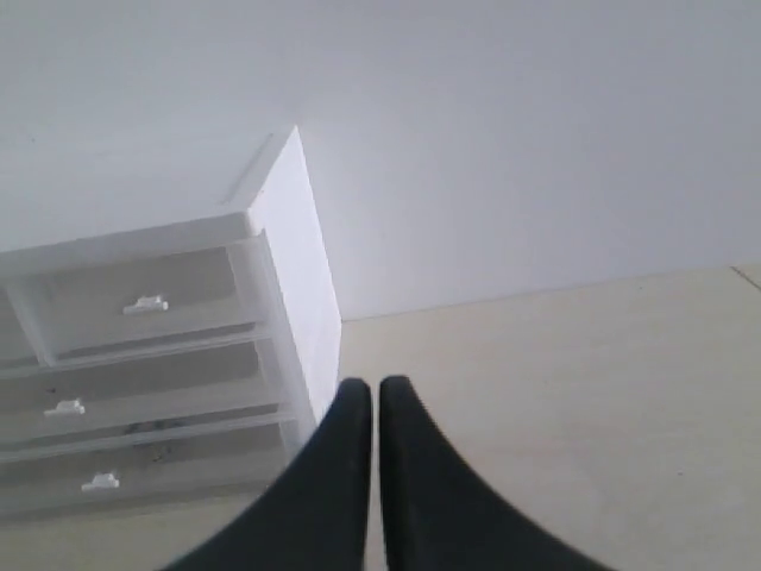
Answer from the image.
If this photo were printed on thin paper and viewed from the printed side, on which side would the drawer seen at 45,405 be: left or right? -> left
Which half of the picture would contain the small white tab handle seen at 151,303, right or left, after a flip that keeps the top and bottom edges where they are? -> right
If a tag for the gripper must sit beside it facing the small white tab handle seen at 151,303, should it go on the gripper's left or right side? -> left
To tow the drawer seen at 45,405 further from the centre of the photo, which side of it should the rope be tied to, right or left? -> left
